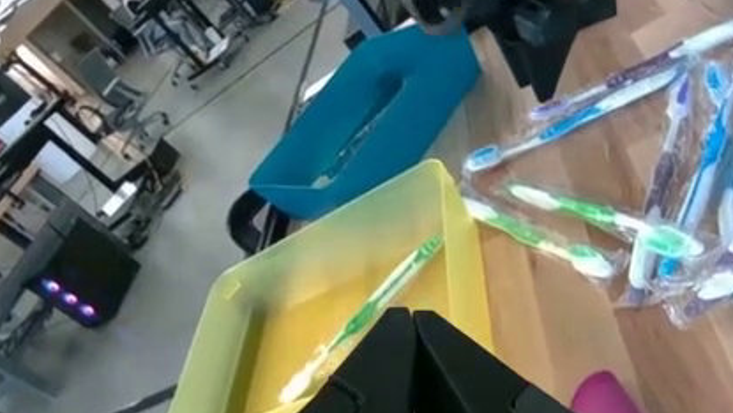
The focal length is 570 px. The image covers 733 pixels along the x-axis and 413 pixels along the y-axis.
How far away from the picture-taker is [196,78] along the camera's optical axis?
659.6 centimetres

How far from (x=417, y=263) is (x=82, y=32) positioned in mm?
6045

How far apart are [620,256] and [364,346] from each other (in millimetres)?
317

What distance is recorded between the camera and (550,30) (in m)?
0.37

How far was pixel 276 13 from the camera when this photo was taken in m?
6.49

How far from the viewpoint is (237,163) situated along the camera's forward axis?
4072 millimetres

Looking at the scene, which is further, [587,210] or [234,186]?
[234,186]

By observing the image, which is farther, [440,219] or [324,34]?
[324,34]

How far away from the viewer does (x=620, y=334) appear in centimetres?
32.8

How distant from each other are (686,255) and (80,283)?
371.3 centimetres

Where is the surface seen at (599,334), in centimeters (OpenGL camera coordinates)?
(14.0, -7.7, -33.7)

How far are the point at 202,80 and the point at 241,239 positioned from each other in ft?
20.00

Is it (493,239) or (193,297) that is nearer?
(493,239)

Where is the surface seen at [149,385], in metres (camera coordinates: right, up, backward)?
(-1.037, -0.856, -2.664)

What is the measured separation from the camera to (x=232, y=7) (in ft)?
21.08

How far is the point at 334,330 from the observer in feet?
1.66

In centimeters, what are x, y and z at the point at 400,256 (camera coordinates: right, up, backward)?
(3.0, -4.6, -52.0)

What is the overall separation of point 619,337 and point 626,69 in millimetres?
272

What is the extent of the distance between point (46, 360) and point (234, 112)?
2493mm

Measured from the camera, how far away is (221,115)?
5278mm

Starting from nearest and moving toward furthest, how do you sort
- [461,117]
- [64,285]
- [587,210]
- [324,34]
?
[587,210], [461,117], [64,285], [324,34]

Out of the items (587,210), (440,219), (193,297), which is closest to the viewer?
(587,210)

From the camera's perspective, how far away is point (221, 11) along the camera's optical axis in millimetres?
6480
